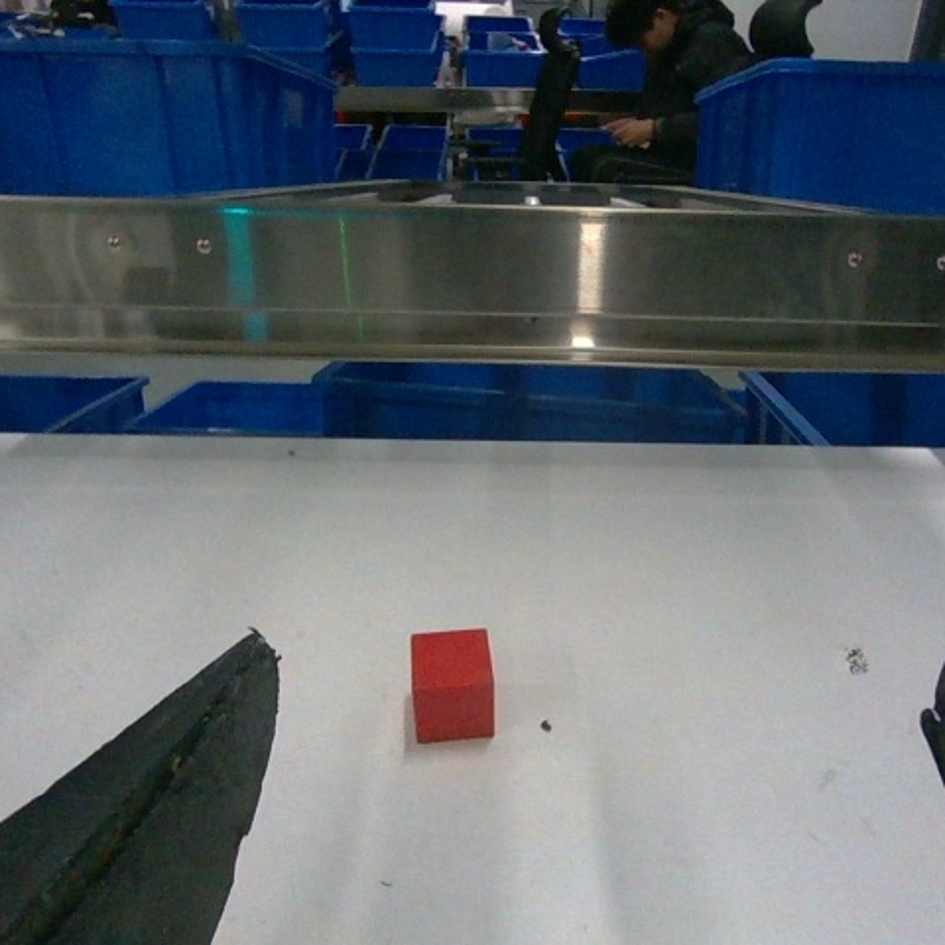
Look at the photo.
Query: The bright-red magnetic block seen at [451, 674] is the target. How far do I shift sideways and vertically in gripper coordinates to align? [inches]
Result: Move the gripper 1.9 in to the left and 6.7 in down.
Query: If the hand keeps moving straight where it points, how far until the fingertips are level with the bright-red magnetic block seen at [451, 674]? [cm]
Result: Around 17.9 cm forward.
